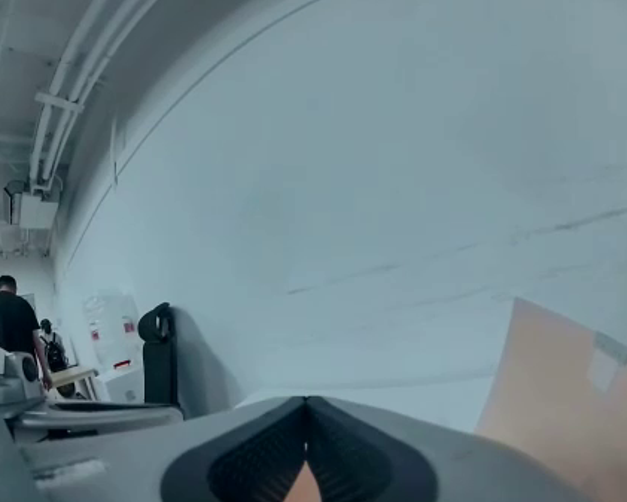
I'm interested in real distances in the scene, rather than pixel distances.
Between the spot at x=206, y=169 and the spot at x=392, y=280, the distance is 81 centimetres.
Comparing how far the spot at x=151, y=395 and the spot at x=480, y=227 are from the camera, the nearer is the spot at x=480, y=227.
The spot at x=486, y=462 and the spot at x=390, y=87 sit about 74 centimetres from each other.
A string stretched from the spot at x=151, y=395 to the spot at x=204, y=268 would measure 65 centimetres.
